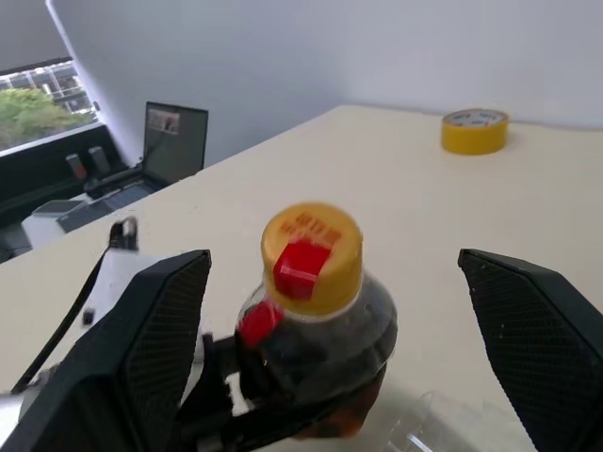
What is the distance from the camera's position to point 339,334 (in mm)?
122

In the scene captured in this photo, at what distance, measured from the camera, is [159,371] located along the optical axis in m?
0.069

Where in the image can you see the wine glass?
(440, 420)

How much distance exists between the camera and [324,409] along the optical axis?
0.475 feet

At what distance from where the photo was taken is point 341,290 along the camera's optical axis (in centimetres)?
10.8

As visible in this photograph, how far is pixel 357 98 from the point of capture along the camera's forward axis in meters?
0.806

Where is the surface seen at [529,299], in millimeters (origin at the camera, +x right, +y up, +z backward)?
(47, -15, -74)

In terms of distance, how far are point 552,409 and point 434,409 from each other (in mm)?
194

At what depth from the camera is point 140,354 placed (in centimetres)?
6.2

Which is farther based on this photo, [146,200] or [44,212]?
[44,212]

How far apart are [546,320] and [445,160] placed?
1.635ft

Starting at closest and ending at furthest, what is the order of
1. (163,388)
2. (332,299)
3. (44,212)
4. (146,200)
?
(163,388) → (332,299) → (146,200) → (44,212)

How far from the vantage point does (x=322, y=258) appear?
0.335ft

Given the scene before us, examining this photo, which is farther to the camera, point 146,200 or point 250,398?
point 146,200

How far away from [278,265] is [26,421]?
0.064 m

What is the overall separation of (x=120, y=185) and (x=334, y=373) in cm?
101.6

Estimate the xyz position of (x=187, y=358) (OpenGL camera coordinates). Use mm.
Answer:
(-25, -30, -84)

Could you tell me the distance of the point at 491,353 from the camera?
0.089 meters
